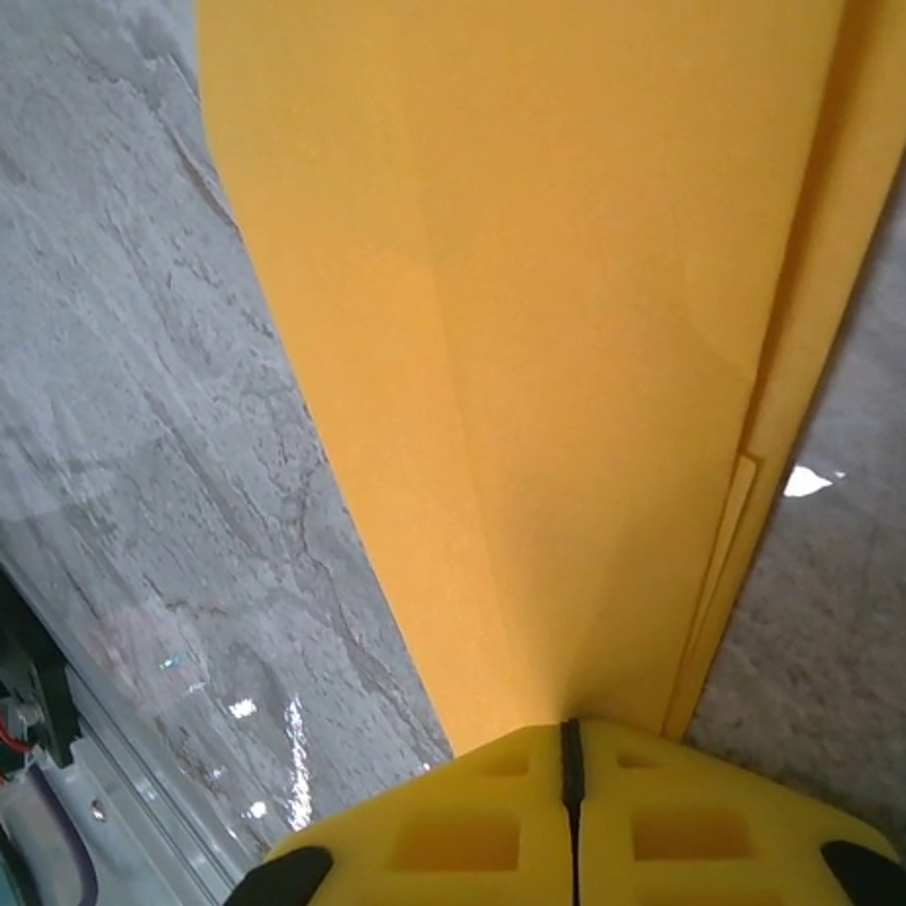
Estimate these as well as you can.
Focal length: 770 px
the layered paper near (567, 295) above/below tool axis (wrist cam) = 0.056 m up
